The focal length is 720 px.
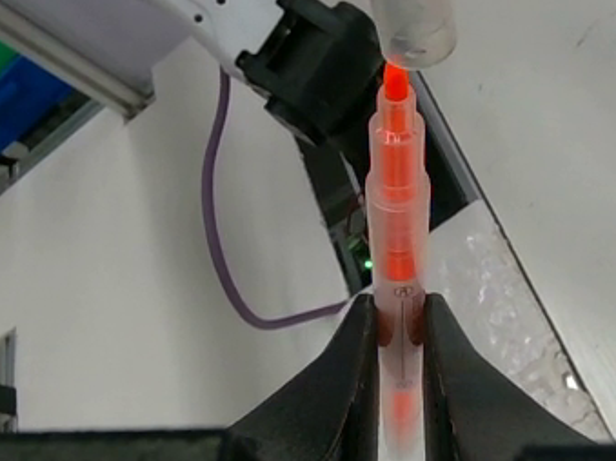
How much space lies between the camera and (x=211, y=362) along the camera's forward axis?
0.601 m

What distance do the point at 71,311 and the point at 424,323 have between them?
26.56 inches

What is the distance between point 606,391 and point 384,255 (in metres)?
0.325

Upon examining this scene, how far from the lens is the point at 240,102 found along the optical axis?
71.1cm

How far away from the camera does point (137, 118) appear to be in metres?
0.810

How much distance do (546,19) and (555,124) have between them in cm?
9.6

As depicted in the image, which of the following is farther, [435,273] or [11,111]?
[11,111]

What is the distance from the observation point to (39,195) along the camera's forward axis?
88.0 centimetres

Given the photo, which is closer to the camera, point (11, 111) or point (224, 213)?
point (224, 213)

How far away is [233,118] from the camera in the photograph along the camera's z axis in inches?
27.83

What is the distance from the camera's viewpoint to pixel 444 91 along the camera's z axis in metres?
0.557

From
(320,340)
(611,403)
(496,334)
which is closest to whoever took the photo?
(611,403)

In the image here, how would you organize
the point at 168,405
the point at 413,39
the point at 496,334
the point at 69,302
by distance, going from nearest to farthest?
the point at 413,39 < the point at 496,334 < the point at 168,405 < the point at 69,302

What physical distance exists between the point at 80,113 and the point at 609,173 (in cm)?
67.4

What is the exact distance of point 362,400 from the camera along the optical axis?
95 mm

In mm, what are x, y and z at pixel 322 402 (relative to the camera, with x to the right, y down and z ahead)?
(2, 22, 92)

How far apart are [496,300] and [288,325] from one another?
0.178 m

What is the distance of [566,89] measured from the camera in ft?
1.594

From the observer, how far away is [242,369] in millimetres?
577

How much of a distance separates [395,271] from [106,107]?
0.795 meters

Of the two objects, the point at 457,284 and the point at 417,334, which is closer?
the point at 417,334

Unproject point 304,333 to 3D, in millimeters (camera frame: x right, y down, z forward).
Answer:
(-2, 78, 552)

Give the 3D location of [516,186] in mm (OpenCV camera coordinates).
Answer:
(145, -31, 481)
